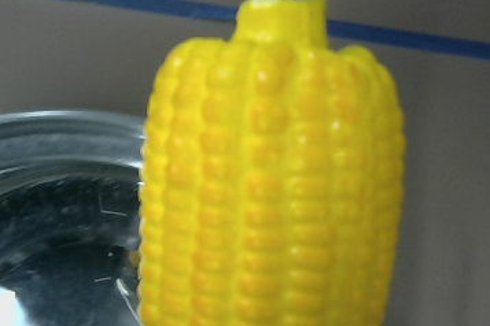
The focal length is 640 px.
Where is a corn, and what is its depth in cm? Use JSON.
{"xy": [273, 256], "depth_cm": 11.7}
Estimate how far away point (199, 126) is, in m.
0.121
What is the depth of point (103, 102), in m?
0.358
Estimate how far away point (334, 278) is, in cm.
11.8
